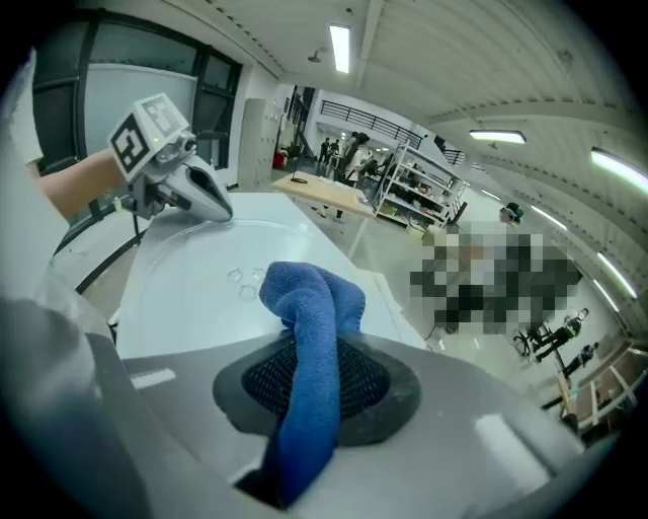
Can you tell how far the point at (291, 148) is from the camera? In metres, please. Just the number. 4.03
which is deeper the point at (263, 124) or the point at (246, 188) point at (246, 188)
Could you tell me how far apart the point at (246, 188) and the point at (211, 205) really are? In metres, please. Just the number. 3.38
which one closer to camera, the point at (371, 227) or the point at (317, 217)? point at (317, 217)
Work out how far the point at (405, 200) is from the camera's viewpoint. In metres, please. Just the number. 3.75
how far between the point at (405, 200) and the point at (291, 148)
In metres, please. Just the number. 3.69
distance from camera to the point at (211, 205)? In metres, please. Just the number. 0.17
